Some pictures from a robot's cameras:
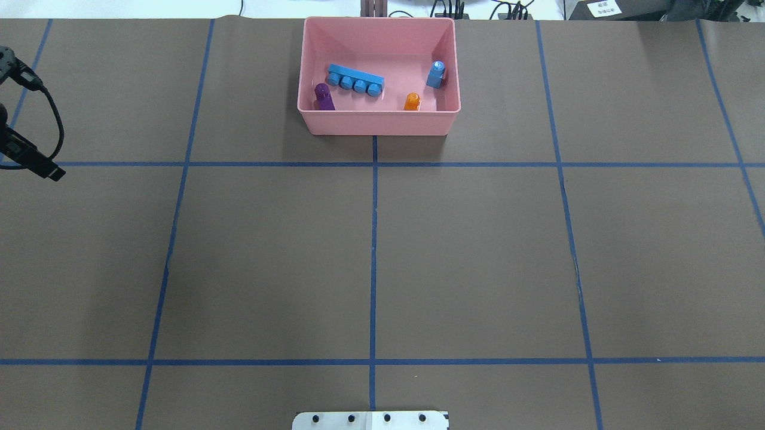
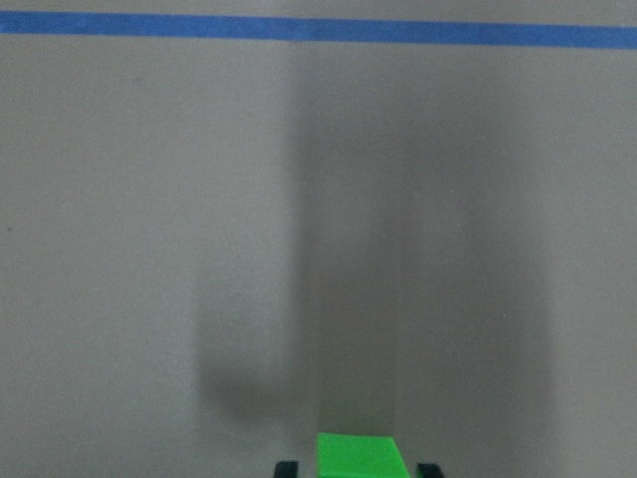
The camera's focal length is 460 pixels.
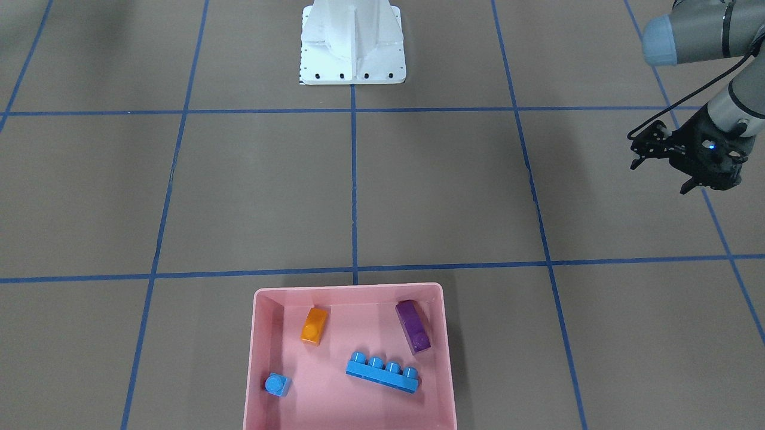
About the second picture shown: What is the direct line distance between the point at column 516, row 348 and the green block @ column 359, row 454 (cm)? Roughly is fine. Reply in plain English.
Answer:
The real-world distance between the point at column 516, row 348 and the green block @ column 359, row 454 is approximately 8 cm.
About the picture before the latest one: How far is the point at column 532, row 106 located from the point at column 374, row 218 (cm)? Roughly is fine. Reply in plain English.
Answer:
distance from the point at column 532, row 106 to the point at column 374, row 218 is roughly 9 cm
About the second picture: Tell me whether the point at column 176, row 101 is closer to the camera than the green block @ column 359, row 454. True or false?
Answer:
false
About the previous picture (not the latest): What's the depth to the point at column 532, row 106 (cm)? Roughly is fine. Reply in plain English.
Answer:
The distance between the lens and the point at column 532, row 106 is 20 cm.
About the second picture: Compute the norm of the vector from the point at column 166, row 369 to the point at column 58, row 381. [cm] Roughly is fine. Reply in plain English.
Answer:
The estimated distance from the point at column 58, row 381 to the point at column 166, row 369 is 4 cm.
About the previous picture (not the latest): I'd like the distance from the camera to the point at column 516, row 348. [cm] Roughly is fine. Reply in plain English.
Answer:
The point at column 516, row 348 appears at a camera distance of 19 cm.
